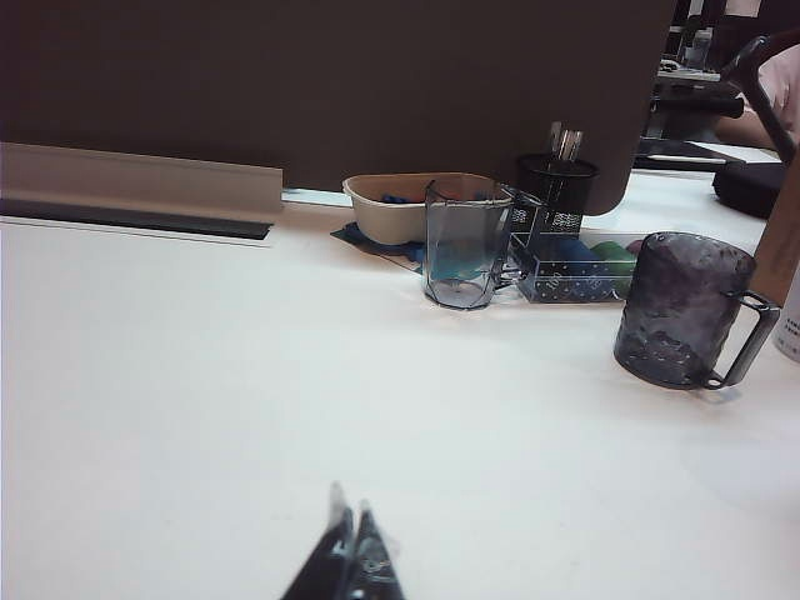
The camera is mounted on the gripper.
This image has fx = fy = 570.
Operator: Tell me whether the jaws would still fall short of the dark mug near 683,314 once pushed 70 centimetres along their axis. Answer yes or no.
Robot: no
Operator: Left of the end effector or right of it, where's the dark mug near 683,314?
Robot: right
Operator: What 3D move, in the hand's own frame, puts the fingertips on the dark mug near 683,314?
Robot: 19.7 centimetres to the right, 13.8 centimetres down and 27.8 centimetres forward
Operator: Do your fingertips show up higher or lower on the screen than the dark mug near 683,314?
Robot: lower
